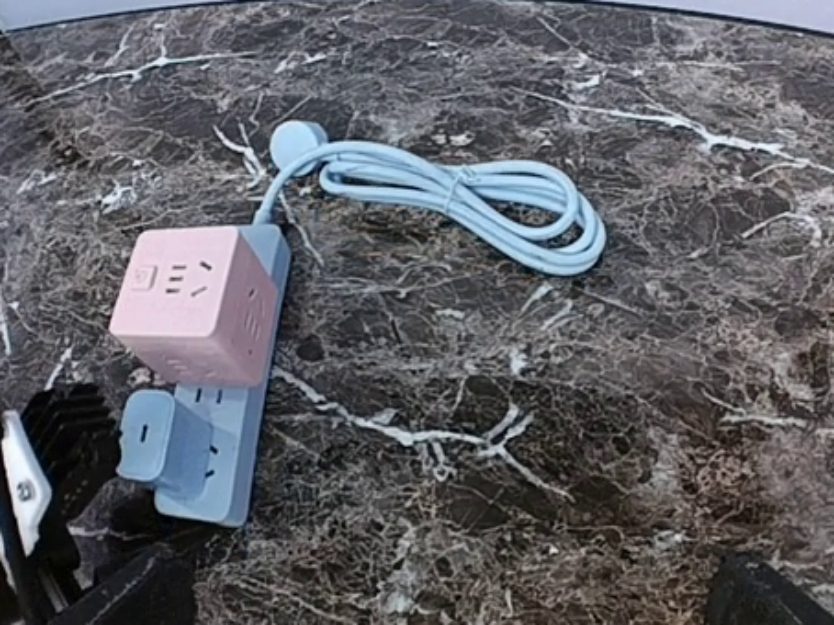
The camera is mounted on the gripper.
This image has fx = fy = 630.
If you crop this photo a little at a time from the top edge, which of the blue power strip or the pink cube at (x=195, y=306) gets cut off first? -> the pink cube
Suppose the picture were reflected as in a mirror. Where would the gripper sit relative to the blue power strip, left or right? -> left
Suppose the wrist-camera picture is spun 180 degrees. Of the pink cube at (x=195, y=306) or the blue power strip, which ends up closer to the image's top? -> the blue power strip
